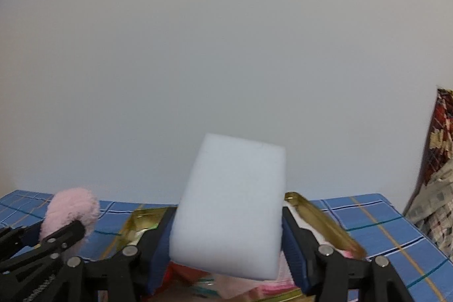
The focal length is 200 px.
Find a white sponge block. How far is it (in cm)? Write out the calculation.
Position in the image: (227, 223)
Opposite edges: (181, 198), (281, 215)
Size in pixels = √((281 - 181)² + (215 - 198)²) = 101 px
Physical size ≈ 5.4 cm
Depth = focal length · physical size / size in pixels = 200 · 5.4 / 101 = 10.7 cm
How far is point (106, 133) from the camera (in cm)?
38.5
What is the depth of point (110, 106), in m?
0.366
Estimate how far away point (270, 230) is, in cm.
9.7
